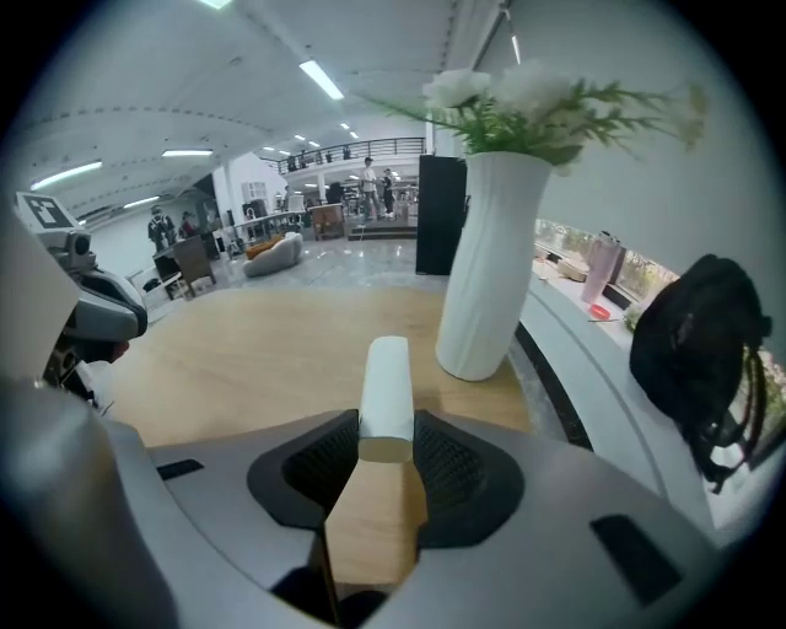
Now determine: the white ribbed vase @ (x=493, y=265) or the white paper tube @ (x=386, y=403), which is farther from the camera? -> white ribbed vase
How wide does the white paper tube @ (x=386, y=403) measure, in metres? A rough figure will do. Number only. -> 0.03
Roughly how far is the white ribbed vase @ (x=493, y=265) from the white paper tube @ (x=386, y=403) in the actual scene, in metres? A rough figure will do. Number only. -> 0.14
